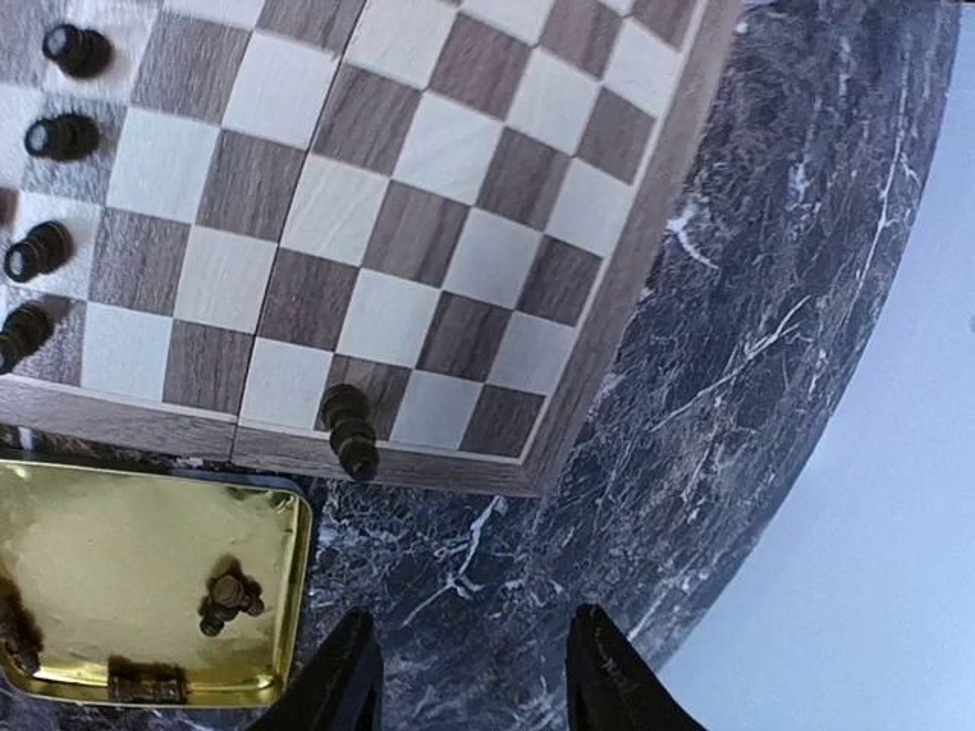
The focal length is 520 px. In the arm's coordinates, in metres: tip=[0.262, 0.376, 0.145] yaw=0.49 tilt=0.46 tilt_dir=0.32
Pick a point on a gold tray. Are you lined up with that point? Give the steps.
Gold tray: at (110, 555)
Where the gripper would land: (357, 417)
Offset right in the image ≈ -0.123 m
Offset up in the image ≈ -0.077 m
Image right, in the arm's axes = (cos(yaw), sin(yaw)) = (cos(0.49), sin(0.49)) = (0.882, 0.471)
Image up, in the arm's axes = (-sin(yaw), cos(yaw)) = (-0.471, 0.882)
Move = offset right * image right + offset up * image up = -0.123 * (0.882, 0.471) + (-0.077) * (-0.471, 0.882) = (-0.072, -0.126) m
Target = tip + move = (0.262, 0.376) + (-0.072, -0.126) = (0.190, 0.250) m
Distance to move = sqrt((-0.072)^2 + (-0.126)^2) = 0.145 m
Lined up (within 0.02 m)? 0.145 >= 0.02, so no
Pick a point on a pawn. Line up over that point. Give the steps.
Pawn: at (46, 247)
Where the gripper would land: (357, 417)
Offset right in the image ≈ -0.083 m
Offset up in the image ≈ 0.067 m
Image right, in the arm's axes = (cos(yaw), sin(yaw)) = (cos(0.49), sin(0.49)) = (0.882, 0.471)
Image up, in the arm's axes = (-sin(yaw), cos(yaw)) = (-0.471, 0.882)
Move = offset right * image right + offset up * image up = -0.083 * (0.882, 0.471) + 0.067 * (-0.471, 0.882) = (-0.105, 0.020) m
Target = tip + move = (0.262, 0.376) + (-0.105, 0.020) = (0.157, 0.396) m
Distance to move = sqrt((-0.105)^2 + 0.020^2) = 0.107 m
Already lined up (within 0.02 m)? 0.107 >= 0.02, so no
